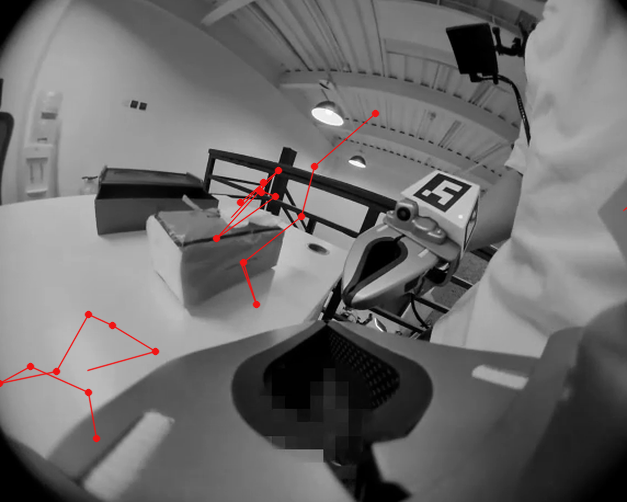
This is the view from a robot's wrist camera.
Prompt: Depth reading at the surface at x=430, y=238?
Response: 0.147 meters from the camera.

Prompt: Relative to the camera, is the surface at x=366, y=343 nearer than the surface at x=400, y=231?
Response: yes

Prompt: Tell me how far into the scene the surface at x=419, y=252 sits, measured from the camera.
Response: Maybe 0.145 meters.

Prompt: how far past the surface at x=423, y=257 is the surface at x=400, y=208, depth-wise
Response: My estimate is 0.031 meters.

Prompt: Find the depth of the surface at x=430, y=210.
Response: About 0.150 meters.

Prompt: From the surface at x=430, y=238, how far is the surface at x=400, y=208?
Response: Just about 0.048 meters.

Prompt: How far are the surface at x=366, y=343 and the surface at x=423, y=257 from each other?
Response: Just about 0.111 meters.

